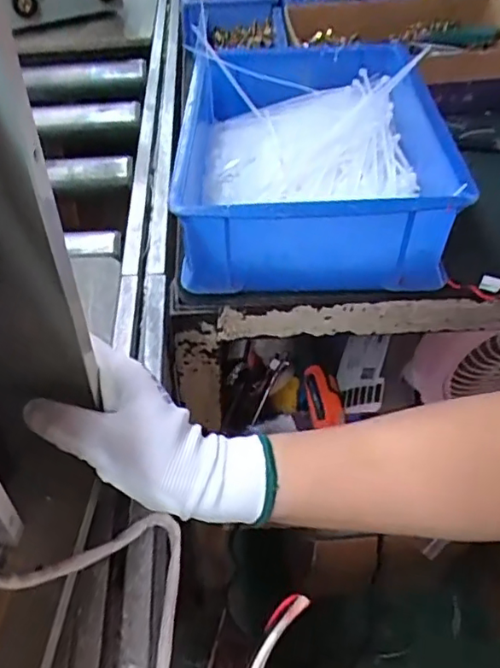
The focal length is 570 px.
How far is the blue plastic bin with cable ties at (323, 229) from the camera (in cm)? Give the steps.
Edge pixels: (168, 193), (479, 191)
Physical size ≈ 27.4 cm
Apparent size = √((479 - 168)² + (193 - 191)²) = 311 px
Depth = focal length · physical size / apparent size = 570 · 27.4 / 311 = 50.2 cm
